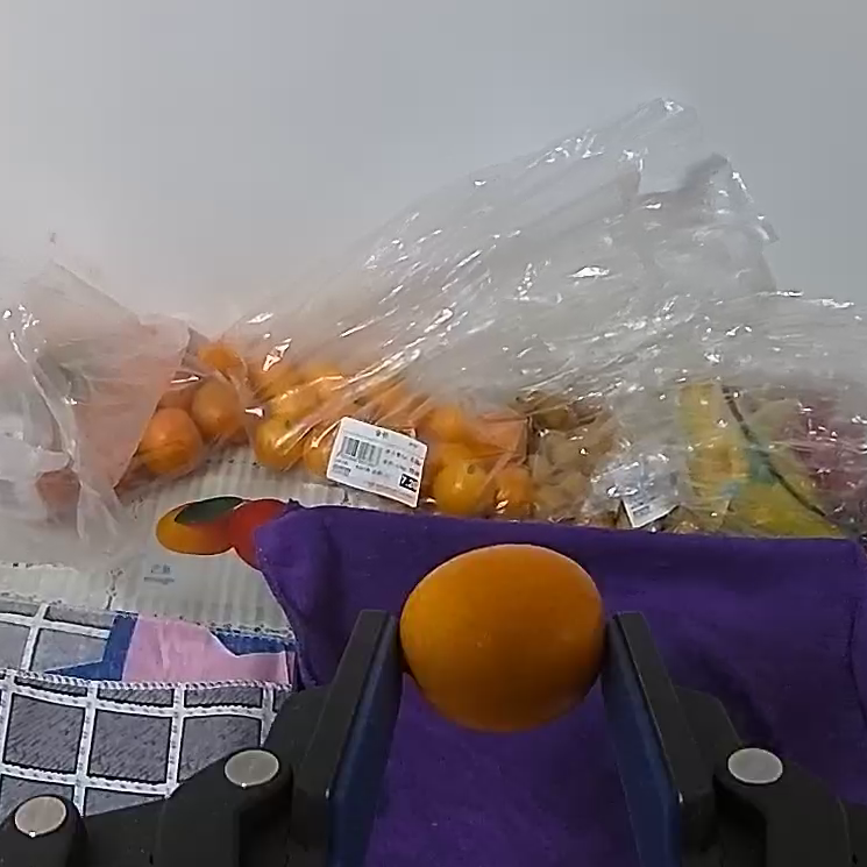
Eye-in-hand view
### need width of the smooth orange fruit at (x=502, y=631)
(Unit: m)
Something like 0.032 meters.

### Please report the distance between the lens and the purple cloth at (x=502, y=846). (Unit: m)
The purple cloth at (x=502, y=846) sits about 0.269 meters away.

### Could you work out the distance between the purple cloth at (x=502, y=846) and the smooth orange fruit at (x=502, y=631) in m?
I get 0.214 meters.

